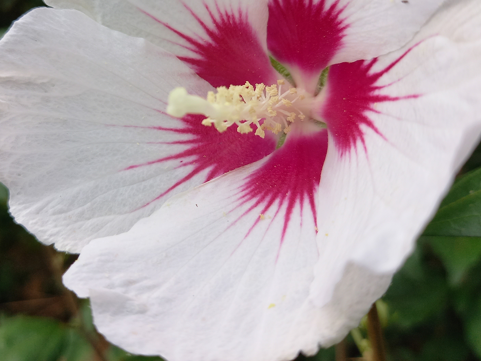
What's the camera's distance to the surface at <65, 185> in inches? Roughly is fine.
About 5 inches

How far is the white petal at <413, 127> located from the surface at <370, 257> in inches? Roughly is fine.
About 1 inch

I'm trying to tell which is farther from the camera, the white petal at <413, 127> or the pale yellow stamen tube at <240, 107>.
The pale yellow stamen tube

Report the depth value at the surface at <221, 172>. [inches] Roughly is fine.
About 6 inches

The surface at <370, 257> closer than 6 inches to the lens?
Yes

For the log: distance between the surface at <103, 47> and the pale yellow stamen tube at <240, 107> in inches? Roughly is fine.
About 1 inch

